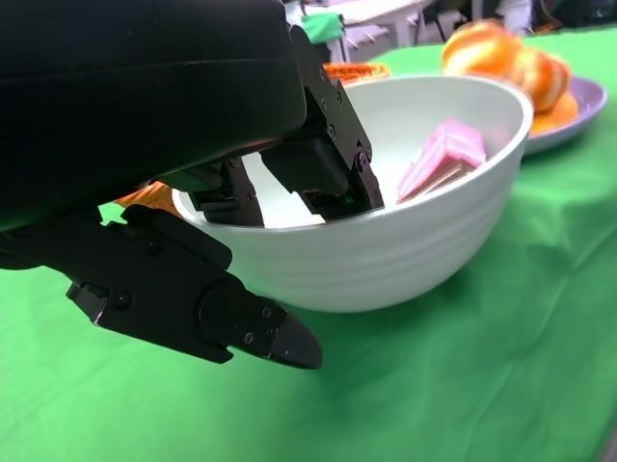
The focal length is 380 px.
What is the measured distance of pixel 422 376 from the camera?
18.9 cm

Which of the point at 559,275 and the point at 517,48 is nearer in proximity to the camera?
the point at 559,275

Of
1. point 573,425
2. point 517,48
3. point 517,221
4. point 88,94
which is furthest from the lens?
point 517,48

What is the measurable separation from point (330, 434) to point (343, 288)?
0.07 meters

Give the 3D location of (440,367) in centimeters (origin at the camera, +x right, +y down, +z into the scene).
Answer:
(6.3, 6.9, 19.1)

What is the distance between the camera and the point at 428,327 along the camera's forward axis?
0.21 m

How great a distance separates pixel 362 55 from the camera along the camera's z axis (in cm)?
123.2

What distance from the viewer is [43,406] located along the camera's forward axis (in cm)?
23.4

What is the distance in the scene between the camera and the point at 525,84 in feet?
1.06

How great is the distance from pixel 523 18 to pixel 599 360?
112.55 inches

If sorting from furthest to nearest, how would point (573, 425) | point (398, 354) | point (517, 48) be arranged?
point (517, 48) → point (398, 354) → point (573, 425)

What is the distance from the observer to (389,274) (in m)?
0.17

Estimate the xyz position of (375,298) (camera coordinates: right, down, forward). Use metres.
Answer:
(0.029, 0.032, 0.182)

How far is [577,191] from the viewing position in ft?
0.92

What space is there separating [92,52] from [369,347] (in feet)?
0.62

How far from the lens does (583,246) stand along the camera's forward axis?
233 millimetres

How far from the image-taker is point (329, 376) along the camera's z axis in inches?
7.98

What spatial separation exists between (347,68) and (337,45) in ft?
2.52

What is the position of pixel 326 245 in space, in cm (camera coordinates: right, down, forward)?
(0.4, 0.5, 15.0)

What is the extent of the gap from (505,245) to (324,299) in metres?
0.14

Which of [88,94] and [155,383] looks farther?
[155,383]

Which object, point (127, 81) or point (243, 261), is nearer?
point (127, 81)

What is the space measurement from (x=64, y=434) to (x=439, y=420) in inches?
8.09
